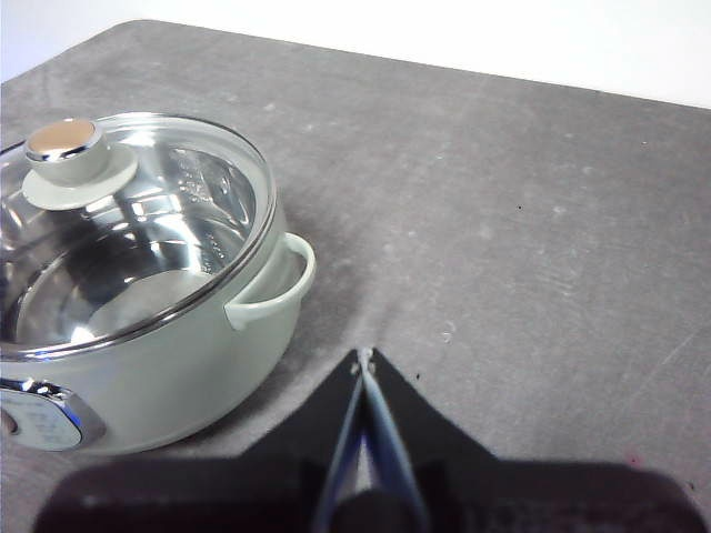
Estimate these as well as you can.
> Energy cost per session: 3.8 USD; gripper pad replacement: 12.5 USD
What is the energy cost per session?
The energy cost per session is 3.8 USD.
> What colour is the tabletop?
The tabletop is grey.
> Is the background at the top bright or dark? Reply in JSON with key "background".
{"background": "bright"}
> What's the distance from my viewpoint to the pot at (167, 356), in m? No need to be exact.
Around 0.29 meters
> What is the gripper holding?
The gripper isn't holding anything.
